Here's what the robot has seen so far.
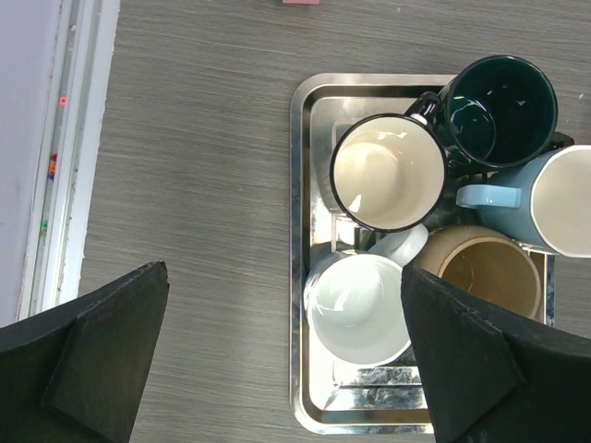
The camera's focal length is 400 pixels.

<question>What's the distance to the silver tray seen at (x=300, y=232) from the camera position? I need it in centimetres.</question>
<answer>About 39.1 cm.</answer>
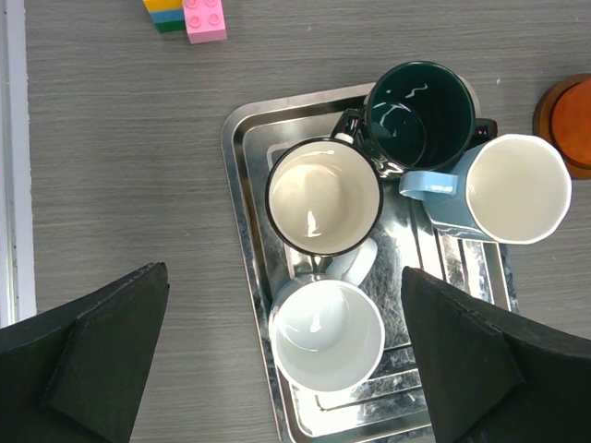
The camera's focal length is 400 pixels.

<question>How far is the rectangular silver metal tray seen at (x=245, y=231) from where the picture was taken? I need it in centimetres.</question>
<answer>Maybe 38.4 cm.</answer>
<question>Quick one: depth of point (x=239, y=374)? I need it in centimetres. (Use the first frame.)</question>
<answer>Its depth is about 39.3 cm.</answer>
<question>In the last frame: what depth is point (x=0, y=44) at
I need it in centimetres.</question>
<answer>38.4 cm, roughly.</answer>
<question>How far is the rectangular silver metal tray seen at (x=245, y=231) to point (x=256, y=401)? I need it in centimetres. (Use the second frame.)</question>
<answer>That's roughly 16.7 cm.</answer>
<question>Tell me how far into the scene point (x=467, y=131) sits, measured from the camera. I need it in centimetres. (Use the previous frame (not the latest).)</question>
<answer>Close to 38.8 cm.</answer>
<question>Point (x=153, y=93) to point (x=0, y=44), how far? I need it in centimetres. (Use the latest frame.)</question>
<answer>Somewhere around 16.1 cm.</answer>
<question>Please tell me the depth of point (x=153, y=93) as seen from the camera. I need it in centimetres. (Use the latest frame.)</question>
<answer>Roughly 38.2 cm.</answer>
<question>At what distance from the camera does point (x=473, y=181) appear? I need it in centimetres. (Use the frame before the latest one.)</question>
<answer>Somewhere near 36.5 cm.</answer>
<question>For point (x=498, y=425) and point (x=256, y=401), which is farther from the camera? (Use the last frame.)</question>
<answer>Farther: point (x=256, y=401)</answer>
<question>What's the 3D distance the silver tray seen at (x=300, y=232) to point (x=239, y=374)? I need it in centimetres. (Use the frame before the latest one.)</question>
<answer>My estimate is 15.4 cm.</answer>
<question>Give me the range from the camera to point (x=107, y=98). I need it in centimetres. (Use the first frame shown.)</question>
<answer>Estimated at 38.7 cm.</answer>
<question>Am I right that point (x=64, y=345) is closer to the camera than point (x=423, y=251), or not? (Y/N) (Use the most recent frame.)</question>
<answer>Y</answer>
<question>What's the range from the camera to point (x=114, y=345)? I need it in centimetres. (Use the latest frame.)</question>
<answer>It's 10.4 cm away.</answer>
